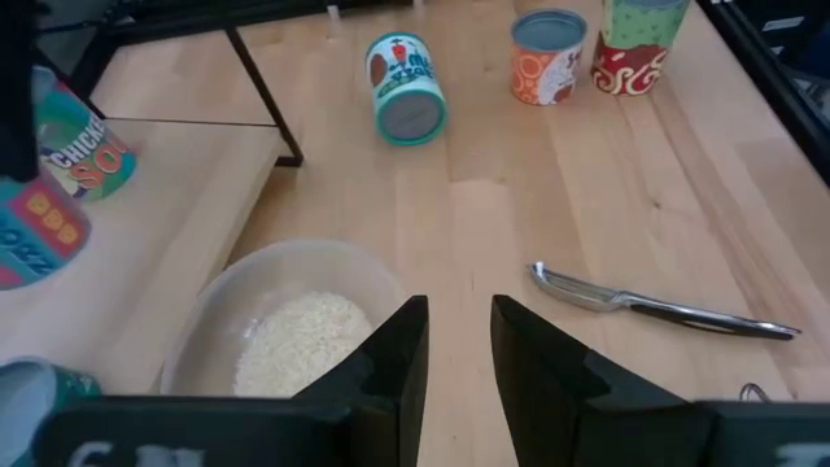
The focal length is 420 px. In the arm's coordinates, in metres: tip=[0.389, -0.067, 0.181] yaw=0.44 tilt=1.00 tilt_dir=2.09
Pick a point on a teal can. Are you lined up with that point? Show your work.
Teal can: at (42, 387)
Where the gripper would land if lowered straight down: (472, 448)
Offset right in the picture ≈ -0.235 m
Offset up in the picture ≈ 0.022 m
Picture right, in the arm's axes = (cos(yaw), sin(yaw)) = (cos(0.44), sin(0.44)) = (0.905, 0.426)
Picture up, in the arm's axes = (-sin(yaw), cos(yaw)) = (-0.426, 0.905)
Move = offset right * picture right + offset up * picture up = -0.235 * (0.905, 0.426) + 0.022 * (-0.426, 0.905) = (-0.222, -0.080) m
New position = tip + move = (0.389, -0.067) + (-0.222, -0.080) = (0.167, -0.147) m
Length of the move = sqrt((-0.222)^2 + (-0.080)^2) = 0.236 m
Lined up (within 0.02 m)? 0.236 >= 0.02, so no
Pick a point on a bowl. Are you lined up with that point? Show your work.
Bowl: at (295, 267)
Where the gripper would land if lowered straight down: (472, 448)
Offset right in the picture ≈ -0.116 m
Offset up in the picture ≈ 0.112 m
Picture right, in the arm's axes = (cos(yaw), sin(yaw)) = (cos(0.44), sin(0.44)) = (0.905, 0.426)
Picture up, in the arm's axes = (-sin(yaw), cos(yaw)) = (-0.426, 0.905)
Move = offset right * picture right + offset up * picture up = -0.116 * (0.905, 0.426) + 0.112 * (-0.426, 0.905) = (-0.153, 0.052) m
New position = tip + move = (0.389, -0.067) + (-0.153, 0.052) = (0.236, -0.015) m
Length of the move = sqrt((-0.153)^2 + 0.052^2) = 0.162 m
Lined up (within 0.02 m)? 0.162 >= 0.02, so no
